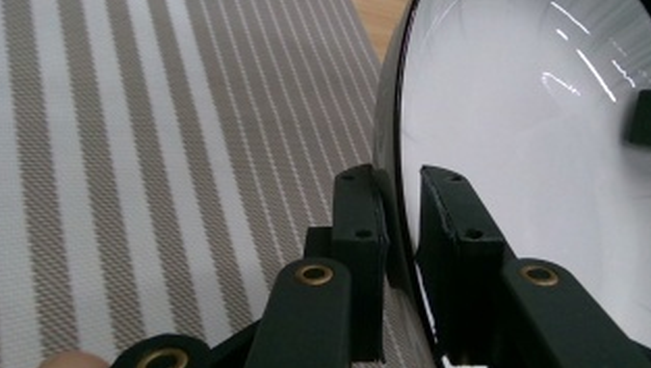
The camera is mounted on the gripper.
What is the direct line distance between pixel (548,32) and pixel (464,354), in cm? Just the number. 14.3
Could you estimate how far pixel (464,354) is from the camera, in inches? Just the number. 3.1
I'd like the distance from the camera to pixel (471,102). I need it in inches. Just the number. 6.1
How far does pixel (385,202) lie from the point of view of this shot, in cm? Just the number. 9.3
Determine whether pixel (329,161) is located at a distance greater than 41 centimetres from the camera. no
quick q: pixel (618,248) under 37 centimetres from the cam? yes
